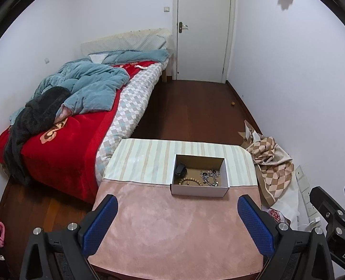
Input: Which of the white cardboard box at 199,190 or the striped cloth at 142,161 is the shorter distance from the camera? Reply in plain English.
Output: It's the white cardboard box.
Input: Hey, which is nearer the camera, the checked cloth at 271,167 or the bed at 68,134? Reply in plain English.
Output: Looks like the bed.
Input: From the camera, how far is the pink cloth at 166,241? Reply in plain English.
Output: Approximately 34.7 cm.
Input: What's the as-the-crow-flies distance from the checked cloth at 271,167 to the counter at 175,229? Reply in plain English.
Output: Close to 79.3 cm.
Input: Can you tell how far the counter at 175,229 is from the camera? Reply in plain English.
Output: Approximately 37.4 cm.
